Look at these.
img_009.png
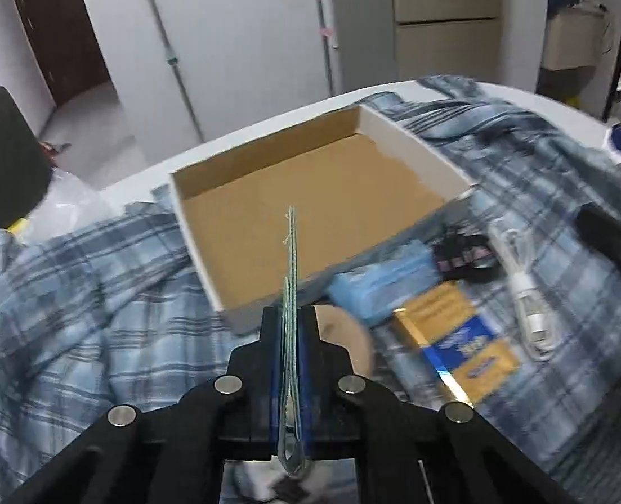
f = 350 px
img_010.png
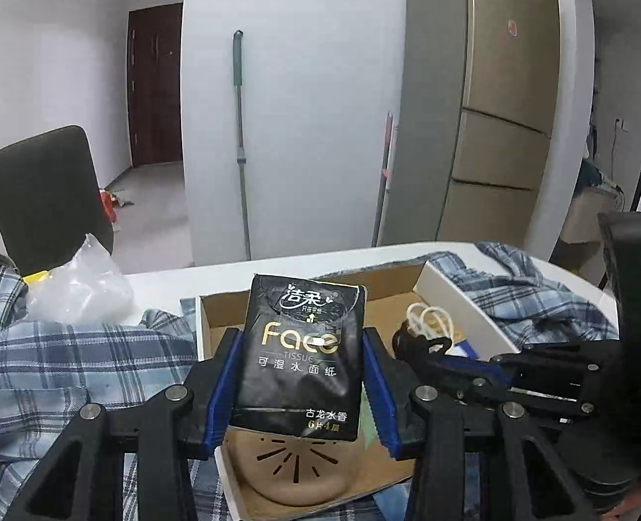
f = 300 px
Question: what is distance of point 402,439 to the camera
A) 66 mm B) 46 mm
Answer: A)

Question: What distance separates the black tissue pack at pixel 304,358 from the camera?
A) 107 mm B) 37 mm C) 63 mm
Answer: A)

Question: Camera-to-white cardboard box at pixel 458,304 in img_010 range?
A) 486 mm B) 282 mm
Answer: B)

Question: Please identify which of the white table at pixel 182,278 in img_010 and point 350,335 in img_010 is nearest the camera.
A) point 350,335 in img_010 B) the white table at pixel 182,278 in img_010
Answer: A)

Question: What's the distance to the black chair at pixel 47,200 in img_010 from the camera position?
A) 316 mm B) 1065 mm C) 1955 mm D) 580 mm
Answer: D)

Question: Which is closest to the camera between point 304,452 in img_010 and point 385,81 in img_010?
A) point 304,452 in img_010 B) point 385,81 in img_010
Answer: A)

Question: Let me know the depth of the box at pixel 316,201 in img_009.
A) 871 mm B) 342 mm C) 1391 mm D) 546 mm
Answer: B)

